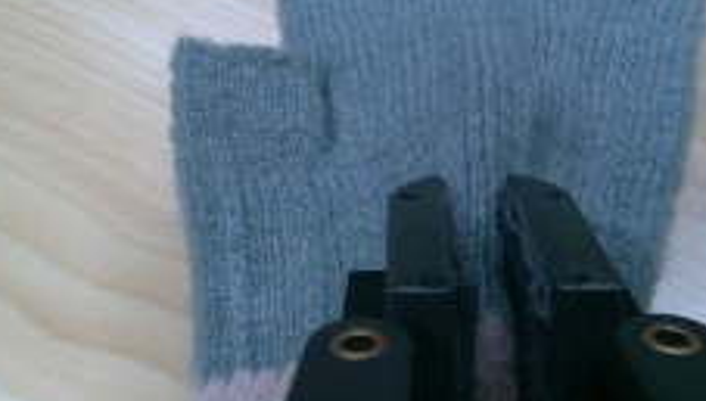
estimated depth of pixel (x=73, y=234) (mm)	181
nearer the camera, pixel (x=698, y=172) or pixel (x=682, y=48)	pixel (x=682, y=48)
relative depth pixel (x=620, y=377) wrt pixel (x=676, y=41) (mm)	-69
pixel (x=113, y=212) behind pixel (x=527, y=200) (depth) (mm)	89
